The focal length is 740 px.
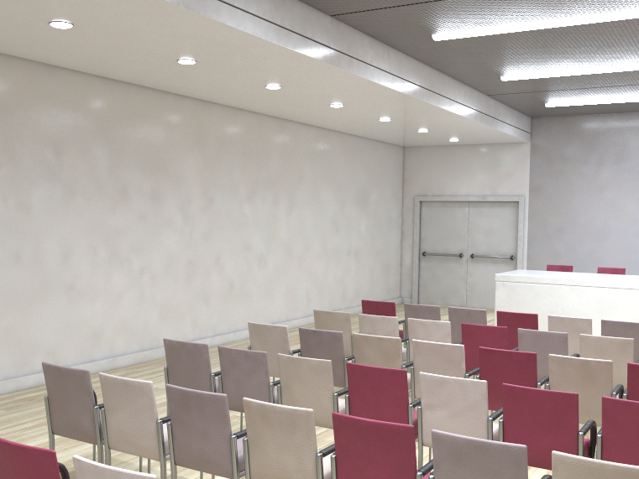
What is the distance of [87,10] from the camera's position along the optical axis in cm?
586

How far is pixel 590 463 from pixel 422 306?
559cm

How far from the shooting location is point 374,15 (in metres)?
7.80

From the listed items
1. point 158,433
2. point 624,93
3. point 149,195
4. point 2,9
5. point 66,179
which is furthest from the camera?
point 624,93

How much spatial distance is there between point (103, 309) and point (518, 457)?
650 centimetres

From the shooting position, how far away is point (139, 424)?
4.50 meters

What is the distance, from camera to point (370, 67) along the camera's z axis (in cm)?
874

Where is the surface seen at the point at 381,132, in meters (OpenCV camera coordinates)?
(1.16, -2.00, 14.06)

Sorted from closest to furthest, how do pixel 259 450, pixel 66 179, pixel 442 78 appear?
pixel 259 450 < pixel 66 179 < pixel 442 78

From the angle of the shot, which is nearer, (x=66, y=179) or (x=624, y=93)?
(x=66, y=179)

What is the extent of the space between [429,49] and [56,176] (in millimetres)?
4730

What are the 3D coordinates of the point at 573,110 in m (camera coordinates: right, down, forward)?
(4.78, -2.43, 14.30)

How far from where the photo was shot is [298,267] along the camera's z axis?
12861 millimetres

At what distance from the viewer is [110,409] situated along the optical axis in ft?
15.2

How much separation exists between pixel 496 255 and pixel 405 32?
830cm

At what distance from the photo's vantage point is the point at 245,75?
854cm

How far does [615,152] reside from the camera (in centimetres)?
1463

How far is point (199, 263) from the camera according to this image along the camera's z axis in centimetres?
1045

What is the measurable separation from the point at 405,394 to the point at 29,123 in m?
5.16

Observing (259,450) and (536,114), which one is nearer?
(259,450)

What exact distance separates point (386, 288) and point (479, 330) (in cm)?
894

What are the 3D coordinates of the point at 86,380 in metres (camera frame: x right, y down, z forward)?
(-1.49, 0.90, 4.70)

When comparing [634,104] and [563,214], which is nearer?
[634,104]
